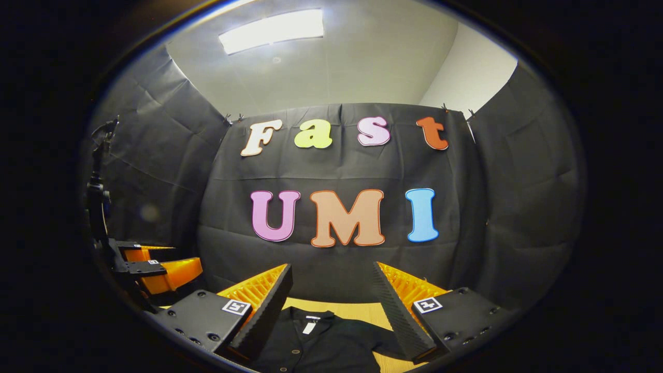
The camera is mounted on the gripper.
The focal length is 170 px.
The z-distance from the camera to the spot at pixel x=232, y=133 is 43.9 inches.
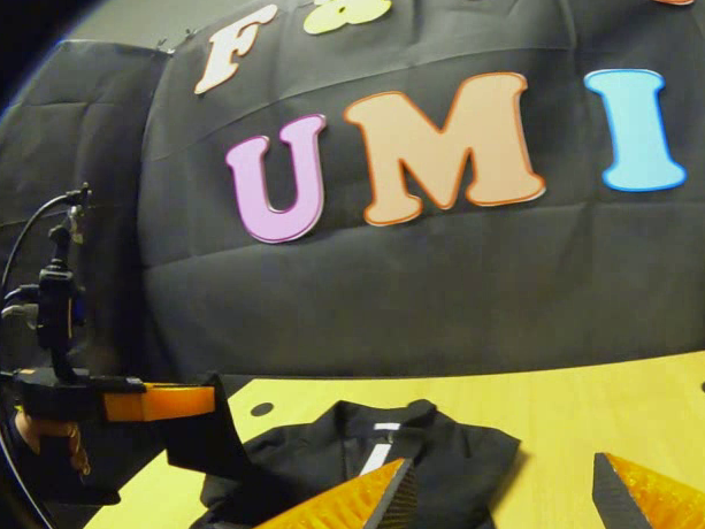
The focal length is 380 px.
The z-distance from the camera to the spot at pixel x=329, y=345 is 34.6 inches.
